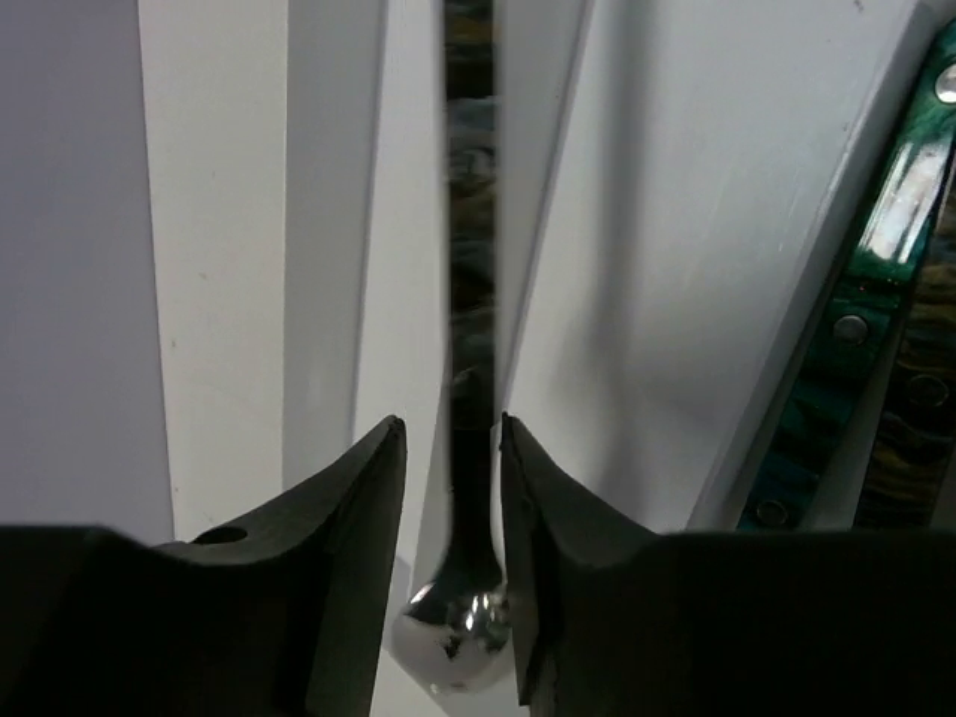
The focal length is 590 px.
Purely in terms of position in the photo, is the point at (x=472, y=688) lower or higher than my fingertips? lower
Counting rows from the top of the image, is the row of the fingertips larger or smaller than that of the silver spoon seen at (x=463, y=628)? smaller
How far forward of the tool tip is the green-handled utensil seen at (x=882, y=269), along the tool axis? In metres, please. 0.005 metres
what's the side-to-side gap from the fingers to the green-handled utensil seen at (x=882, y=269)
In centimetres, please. 8.5 centimetres right
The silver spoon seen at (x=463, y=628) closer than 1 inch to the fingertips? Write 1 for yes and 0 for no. 0
